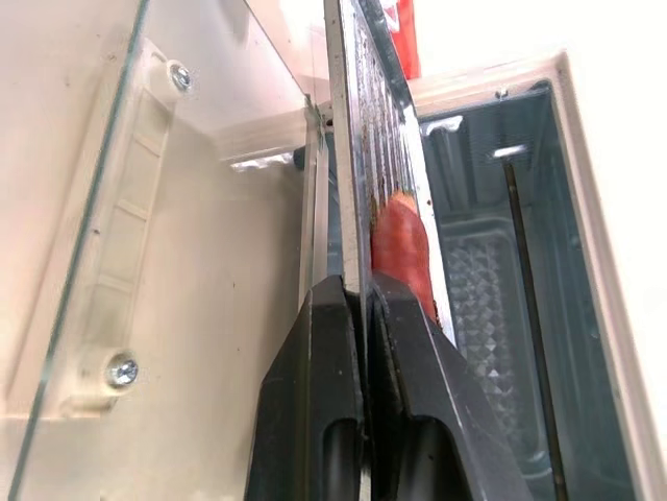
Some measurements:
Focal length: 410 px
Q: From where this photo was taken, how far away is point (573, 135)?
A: It's about 230 millimeters away.
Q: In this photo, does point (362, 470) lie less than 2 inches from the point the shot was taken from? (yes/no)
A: no
